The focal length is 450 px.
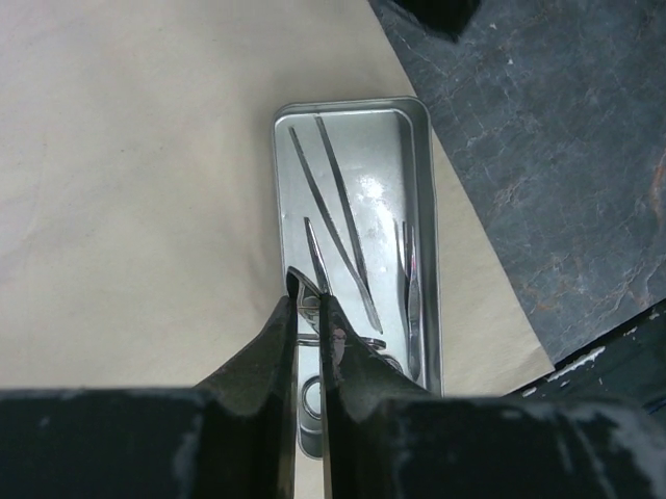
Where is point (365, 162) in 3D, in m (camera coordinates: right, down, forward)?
(0.019, -0.052, 0.271)

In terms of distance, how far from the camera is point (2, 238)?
0.791 ft

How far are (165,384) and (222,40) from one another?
8.00 inches

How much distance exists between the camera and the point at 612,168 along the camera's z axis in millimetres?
302

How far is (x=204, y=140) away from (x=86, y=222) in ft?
0.266

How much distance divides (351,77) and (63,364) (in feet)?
0.778

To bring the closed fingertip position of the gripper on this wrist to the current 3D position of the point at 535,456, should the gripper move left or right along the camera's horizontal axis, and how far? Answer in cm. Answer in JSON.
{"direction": "right", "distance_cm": 2.3}

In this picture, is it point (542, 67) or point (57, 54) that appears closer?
point (57, 54)

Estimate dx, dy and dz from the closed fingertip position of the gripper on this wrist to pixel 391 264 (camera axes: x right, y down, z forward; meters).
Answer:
(0.044, -0.010, 0.132)

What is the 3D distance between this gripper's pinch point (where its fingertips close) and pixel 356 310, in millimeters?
135

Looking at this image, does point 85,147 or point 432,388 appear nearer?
point 85,147

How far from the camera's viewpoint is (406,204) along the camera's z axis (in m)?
0.278

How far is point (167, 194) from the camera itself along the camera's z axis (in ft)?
0.832

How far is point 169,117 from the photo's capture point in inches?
9.82

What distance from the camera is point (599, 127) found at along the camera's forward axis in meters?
0.298

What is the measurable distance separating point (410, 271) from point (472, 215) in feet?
0.172

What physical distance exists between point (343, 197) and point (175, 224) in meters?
0.100

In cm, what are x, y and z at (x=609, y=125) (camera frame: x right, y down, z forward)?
(18.0, -8.1, 29.9)

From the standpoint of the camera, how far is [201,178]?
0.256 m

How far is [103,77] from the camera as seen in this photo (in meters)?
0.242

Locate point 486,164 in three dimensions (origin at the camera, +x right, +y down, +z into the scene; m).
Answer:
(0.096, -0.054, 0.288)

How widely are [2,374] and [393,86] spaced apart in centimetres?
28.2

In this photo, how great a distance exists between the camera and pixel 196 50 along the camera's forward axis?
0.814ft

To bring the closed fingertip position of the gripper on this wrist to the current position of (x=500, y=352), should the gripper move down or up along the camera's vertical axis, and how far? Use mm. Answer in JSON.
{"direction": "down", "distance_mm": 49}
